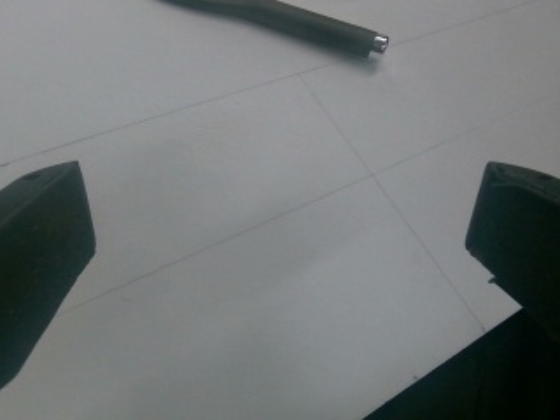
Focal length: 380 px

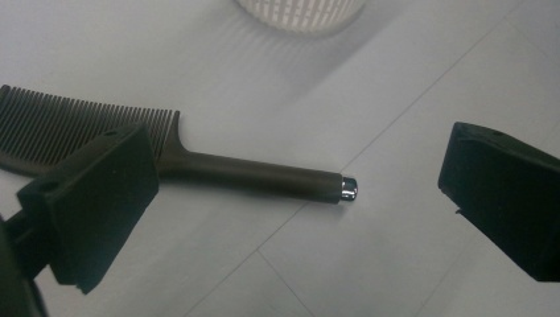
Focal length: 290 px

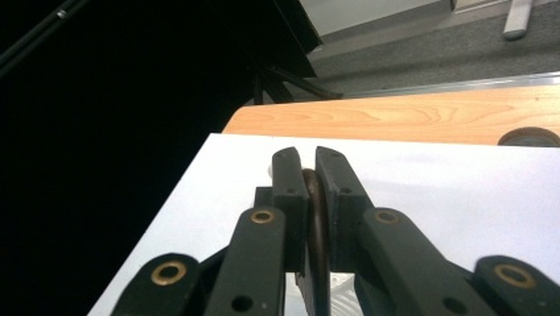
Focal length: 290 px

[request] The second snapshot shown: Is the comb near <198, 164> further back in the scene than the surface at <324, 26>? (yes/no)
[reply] No
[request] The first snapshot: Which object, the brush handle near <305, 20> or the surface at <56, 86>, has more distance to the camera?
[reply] The brush handle near <305, 20>
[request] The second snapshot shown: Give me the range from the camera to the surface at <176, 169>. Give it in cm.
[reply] 16.4 centimetres
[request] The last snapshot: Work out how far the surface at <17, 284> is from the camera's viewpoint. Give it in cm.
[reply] 90.7 centimetres
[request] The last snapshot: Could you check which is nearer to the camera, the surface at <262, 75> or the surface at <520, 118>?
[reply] The surface at <520, 118>
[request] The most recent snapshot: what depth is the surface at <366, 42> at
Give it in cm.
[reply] 168.7 centimetres
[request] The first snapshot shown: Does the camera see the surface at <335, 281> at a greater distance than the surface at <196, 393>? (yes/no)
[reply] Yes
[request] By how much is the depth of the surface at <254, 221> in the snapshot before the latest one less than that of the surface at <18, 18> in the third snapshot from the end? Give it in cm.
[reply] 7.7 centimetres
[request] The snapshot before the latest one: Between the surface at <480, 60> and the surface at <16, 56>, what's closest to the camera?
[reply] The surface at <16, 56>
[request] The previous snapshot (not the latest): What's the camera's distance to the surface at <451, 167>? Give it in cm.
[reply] 8.3 centimetres
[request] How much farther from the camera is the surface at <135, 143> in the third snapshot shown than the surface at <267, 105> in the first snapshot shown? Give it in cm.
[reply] 89.8 centimetres
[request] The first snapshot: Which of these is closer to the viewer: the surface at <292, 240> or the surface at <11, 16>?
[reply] The surface at <292, 240>
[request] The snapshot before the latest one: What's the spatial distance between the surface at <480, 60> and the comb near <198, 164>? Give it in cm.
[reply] 24.6 centimetres
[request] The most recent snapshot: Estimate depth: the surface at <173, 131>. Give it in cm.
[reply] 127.2 centimetres
